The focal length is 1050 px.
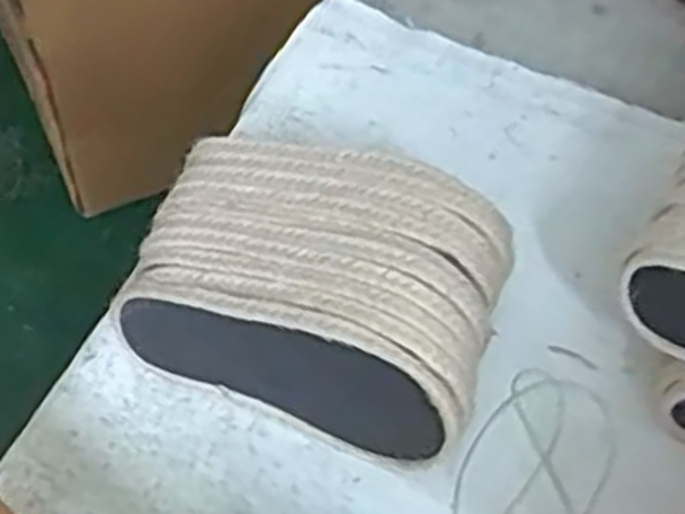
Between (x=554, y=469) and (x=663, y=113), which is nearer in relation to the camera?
(x=554, y=469)

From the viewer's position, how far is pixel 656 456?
1.606 feet

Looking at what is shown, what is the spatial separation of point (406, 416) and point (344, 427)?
0.039 m

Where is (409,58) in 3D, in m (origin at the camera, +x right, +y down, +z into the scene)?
(0.039, -0.117, 0.634)

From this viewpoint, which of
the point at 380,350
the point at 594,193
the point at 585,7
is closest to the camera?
the point at 380,350

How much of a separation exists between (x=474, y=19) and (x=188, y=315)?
0.287m

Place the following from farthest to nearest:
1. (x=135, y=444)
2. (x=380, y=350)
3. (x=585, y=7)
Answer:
(x=585, y=7)
(x=135, y=444)
(x=380, y=350)

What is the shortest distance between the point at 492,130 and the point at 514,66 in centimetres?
5.2

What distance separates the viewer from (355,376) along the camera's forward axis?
0.456 m

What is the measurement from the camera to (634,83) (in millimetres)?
620

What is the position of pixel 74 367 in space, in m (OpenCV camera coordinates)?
(-0.132, 0.054, 0.508)

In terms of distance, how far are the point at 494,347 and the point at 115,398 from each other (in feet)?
0.618

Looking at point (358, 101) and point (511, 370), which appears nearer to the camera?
point (511, 370)

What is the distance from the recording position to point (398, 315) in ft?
1.492

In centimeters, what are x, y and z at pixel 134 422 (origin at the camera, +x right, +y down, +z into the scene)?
(-10.0, 8.0, 49.7)

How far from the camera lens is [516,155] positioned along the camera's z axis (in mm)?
594

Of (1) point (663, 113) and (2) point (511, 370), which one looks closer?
(2) point (511, 370)

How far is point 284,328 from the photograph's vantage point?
18.02 inches

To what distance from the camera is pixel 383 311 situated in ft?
1.495

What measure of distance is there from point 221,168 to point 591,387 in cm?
20.8

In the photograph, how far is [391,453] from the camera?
48.0 centimetres

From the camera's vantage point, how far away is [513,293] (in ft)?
1.782

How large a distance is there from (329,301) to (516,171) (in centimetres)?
17.7
